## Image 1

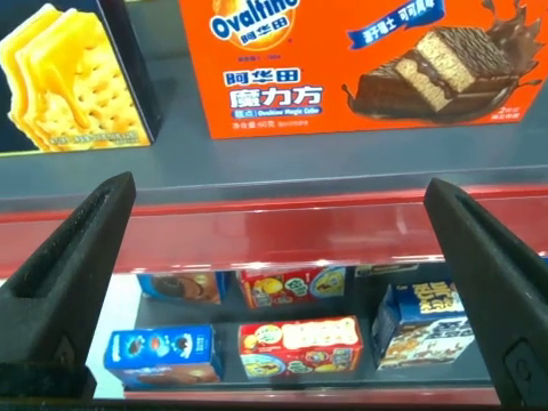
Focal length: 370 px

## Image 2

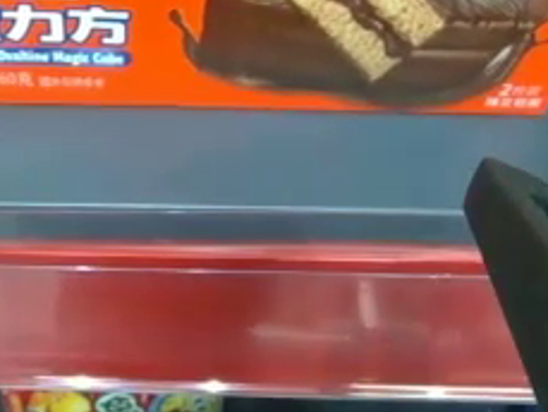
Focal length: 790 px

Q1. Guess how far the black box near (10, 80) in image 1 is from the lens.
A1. approx. 215 mm

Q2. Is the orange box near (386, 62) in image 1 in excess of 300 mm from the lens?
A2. no

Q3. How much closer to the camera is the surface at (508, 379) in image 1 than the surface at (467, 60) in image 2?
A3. 158 mm

